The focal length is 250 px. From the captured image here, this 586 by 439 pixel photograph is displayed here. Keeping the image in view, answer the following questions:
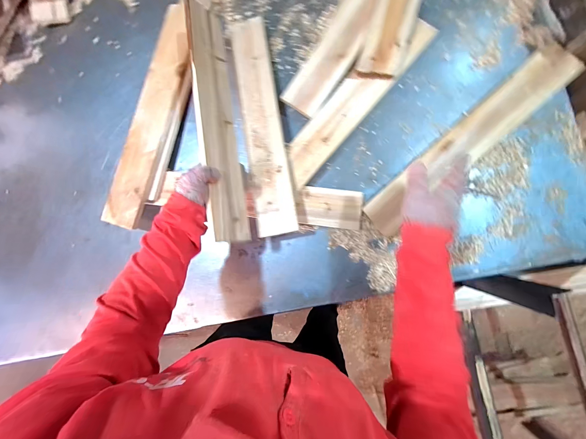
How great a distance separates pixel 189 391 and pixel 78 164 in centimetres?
69.0

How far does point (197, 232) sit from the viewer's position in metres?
0.41

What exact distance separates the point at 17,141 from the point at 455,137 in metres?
1.06

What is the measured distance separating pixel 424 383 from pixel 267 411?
0.692 feet

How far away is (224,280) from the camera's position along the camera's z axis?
54.7 cm

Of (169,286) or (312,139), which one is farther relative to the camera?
(312,139)

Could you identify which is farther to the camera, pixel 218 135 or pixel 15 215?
pixel 15 215

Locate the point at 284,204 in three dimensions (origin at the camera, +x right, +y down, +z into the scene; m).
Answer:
(-0.016, -0.029, 0.497)

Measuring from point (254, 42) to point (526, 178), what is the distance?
24.41 inches

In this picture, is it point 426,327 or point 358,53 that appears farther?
point 358,53

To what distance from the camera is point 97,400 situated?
0.576ft

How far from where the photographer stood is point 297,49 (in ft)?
1.85

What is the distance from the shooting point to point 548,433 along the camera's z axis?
818 millimetres

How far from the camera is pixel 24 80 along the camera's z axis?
64.6 centimetres

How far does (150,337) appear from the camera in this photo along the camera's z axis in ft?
1.09

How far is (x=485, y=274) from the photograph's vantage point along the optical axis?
48.7 cm

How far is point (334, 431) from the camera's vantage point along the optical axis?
0.691 feet

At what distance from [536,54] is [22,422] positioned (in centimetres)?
84.9

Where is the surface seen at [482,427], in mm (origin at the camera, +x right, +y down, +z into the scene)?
(512, 564, 684)

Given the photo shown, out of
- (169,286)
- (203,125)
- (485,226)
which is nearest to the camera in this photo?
(169,286)

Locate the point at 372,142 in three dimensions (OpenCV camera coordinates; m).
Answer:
(0.168, -0.163, 0.533)

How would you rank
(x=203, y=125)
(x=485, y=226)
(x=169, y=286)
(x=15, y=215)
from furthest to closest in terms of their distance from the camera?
(x=15, y=215) → (x=485, y=226) → (x=203, y=125) → (x=169, y=286)

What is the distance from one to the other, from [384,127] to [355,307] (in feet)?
2.96
